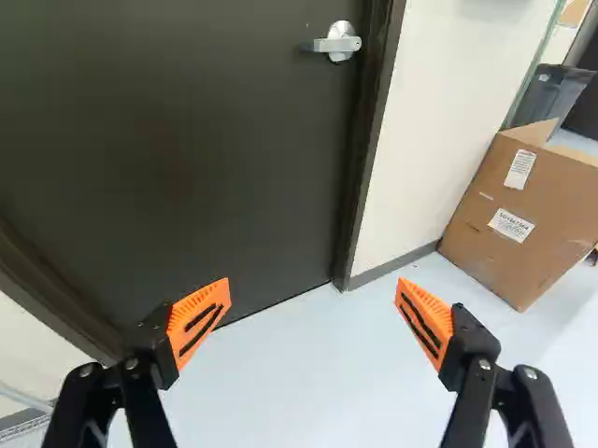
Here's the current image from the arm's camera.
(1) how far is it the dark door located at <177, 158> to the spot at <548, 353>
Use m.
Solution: It's about 1.586 m.
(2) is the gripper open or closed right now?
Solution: the gripper is open.
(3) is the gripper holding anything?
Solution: no, there's nothing between its fingers.
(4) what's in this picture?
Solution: a gripper with two orange fingertips is in front of a dark door with a silver lever handle, with a pale floor below and a cardboard box off to the right.
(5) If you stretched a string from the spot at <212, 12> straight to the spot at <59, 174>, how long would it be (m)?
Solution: It comes to 0.479 m.
